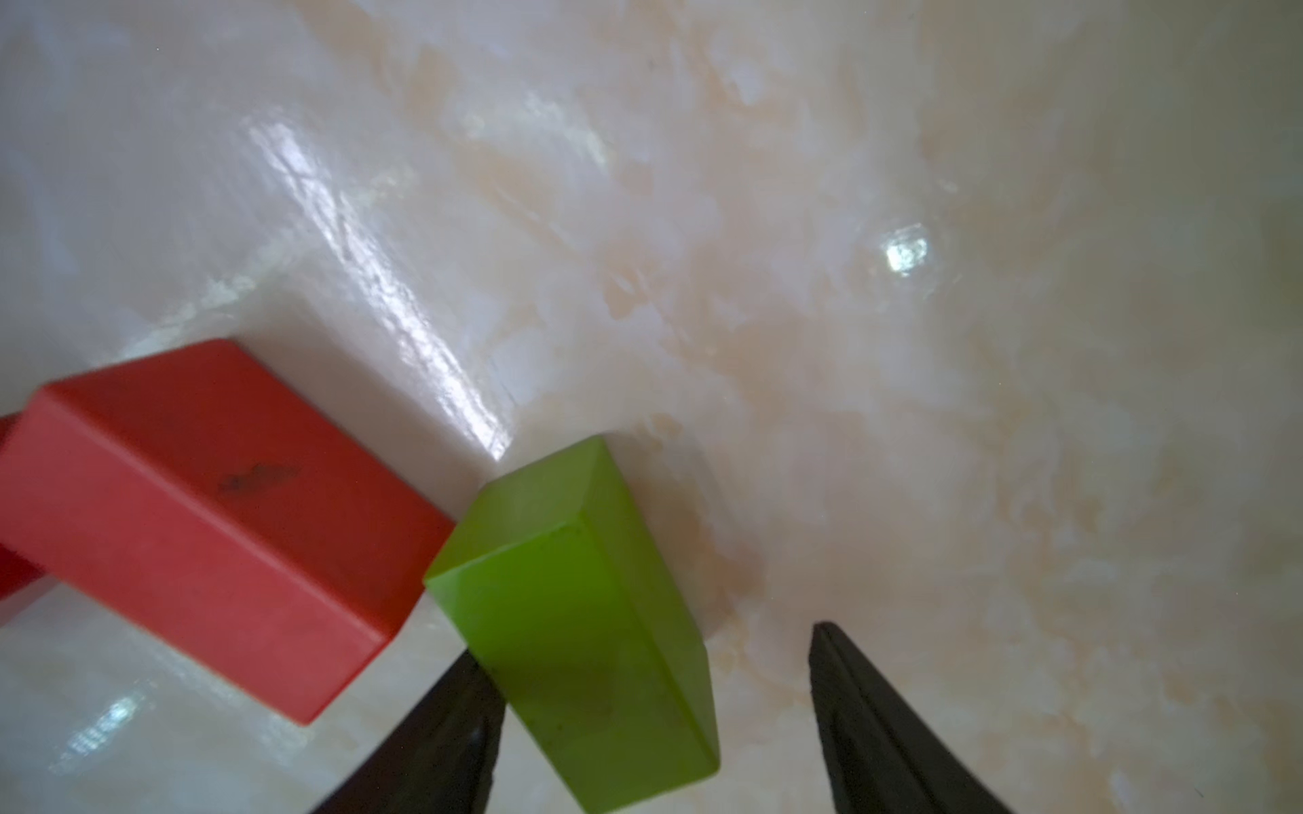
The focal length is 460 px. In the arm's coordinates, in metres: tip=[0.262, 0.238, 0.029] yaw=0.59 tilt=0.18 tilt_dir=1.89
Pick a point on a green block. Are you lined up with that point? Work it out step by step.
Green block: at (562, 608)
Where the gripper would land: (656, 653)
Gap right in the image ≈ -0.017 m
Gap up in the image ≈ 0.021 m
Image right, in the arm's axes = (cos(yaw), sin(yaw)) = (cos(0.59), sin(0.59)) = (0.831, 0.556)
Image up, in the arm's axes = (-sin(yaw), cos(yaw)) = (-0.556, 0.831)
Move = gap right × image right + gap up × image up = -0.017 × (0.831, 0.556) + 0.021 × (-0.556, 0.831) = (-0.026, 0.008) m
New position = tip + move = (0.262, 0.238) + (-0.026, 0.008) = (0.236, 0.246) m
Length of the move = √((-0.026)² + 0.008²) = 0.027 m
Lined up (within 0.02 m)? 0.027 ≥ 0.02, so no
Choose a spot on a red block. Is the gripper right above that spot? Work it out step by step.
Red block: at (213, 514)
Where the gripper would land: (656, 653)
Gap right in the image ≈ -0.072 m
Gap up in the image ≈ 0.036 m
Image right, in the arm's axes = (cos(yaw), sin(yaw)) = (cos(0.59), sin(0.59)) = (0.831, 0.556)
Image up, in the arm's axes = (-sin(yaw), cos(yaw)) = (-0.556, 0.831)
Move = gap right × image right + gap up × image up = -0.072 × (0.831, 0.556) + 0.036 × (-0.556, 0.831) = (-0.080, -0.010) m
New position = tip + move = (0.262, 0.238) + (-0.080, -0.010) = (0.182, 0.228) m
Length of the move = √((-0.080)² + (-0.010)²) = 0.081 m
Lined up (within 0.02 m)? 0.081 ≥ 0.02, so no
